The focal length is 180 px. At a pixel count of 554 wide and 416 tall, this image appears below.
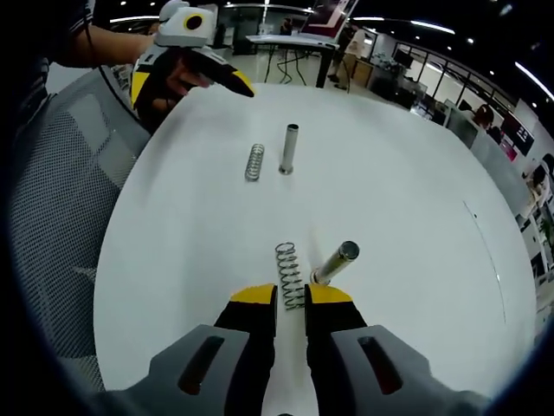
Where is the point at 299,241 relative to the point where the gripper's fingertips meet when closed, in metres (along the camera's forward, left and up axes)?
(0.028, -0.009, 0.031)

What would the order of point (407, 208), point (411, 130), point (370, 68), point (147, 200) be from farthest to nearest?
point (370, 68), point (411, 130), point (407, 208), point (147, 200)

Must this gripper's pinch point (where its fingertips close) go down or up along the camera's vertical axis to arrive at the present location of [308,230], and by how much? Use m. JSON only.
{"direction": "up", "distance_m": 0.039}

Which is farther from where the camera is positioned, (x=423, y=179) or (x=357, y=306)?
(x=423, y=179)

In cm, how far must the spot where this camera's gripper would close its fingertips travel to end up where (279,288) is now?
0.8

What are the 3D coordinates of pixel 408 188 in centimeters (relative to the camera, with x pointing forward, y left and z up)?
(22.3, -17.9, 2.4)

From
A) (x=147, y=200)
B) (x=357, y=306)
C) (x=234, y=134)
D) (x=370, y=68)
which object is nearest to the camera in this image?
(x=357, y=306)

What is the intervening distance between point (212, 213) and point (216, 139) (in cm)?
13.0

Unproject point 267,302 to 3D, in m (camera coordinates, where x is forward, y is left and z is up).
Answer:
(0.083, 0.009, -0.049)

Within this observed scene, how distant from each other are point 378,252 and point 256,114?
0.286m

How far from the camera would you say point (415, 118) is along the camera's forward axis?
51.7cm

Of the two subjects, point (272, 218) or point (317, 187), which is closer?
point (272, 218)

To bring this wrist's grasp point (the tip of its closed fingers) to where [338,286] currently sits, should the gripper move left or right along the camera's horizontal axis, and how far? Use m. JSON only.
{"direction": "right", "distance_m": 0.038}

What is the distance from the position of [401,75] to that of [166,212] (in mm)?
5417

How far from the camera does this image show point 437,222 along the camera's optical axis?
190mm

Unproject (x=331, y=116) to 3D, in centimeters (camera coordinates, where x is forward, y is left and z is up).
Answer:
(33.3, -9.6, 17.9)

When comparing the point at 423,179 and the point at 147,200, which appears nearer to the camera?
the point at 147,200

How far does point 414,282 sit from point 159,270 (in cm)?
23.1

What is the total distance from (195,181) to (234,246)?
0.297 feet

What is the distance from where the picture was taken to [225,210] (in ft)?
0.539

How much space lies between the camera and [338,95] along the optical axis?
17.77 inches

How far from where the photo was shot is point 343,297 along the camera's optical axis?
8.4 cm

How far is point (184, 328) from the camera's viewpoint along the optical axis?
0.312 ft

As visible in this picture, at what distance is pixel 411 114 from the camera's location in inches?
21.00

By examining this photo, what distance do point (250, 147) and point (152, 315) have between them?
0.217 meters

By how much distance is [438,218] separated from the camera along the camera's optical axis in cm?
19.5

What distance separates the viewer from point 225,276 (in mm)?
127
